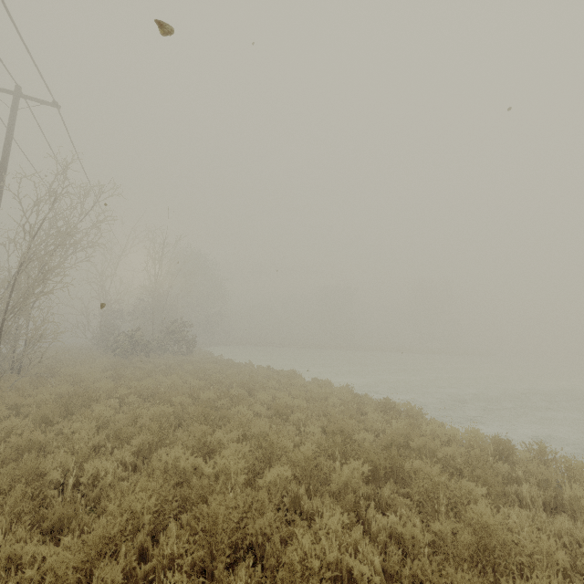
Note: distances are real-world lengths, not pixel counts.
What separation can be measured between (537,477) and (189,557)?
5751 mm

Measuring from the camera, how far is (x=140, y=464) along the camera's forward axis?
5.32m

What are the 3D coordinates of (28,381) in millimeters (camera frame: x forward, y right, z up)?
(11352, -10234, -3494)

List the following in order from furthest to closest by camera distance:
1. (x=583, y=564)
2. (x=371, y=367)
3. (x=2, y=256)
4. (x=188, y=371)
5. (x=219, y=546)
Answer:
(x=2, y=256) → (x=371, y=367) → (x=188, y=371) → (x=583, y=564) → (x=219, y=546)

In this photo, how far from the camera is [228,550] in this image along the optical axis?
3416 mm

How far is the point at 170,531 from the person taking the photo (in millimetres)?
3443

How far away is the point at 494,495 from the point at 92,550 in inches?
216

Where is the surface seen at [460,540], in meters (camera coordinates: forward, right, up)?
(3.32, 1.91, -2.82)

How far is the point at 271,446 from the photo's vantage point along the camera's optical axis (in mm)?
5766

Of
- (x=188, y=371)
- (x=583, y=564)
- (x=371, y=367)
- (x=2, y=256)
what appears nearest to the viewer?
(x=583, y=564)

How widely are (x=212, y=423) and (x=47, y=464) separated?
3357 mm

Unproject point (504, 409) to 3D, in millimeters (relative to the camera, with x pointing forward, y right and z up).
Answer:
(12391, 9003, -4976)

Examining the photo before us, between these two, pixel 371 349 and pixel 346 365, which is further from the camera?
pixel 371 349

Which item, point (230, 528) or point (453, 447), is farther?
point (453, 447)

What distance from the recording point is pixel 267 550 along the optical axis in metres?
3.44

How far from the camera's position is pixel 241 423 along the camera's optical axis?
23.2ft

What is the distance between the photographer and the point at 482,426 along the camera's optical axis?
32.3ft

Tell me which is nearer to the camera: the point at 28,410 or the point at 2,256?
the point at 28,410

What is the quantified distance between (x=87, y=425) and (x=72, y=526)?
3.27m

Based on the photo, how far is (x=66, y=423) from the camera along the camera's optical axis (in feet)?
23.1

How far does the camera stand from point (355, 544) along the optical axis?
3.52 metres
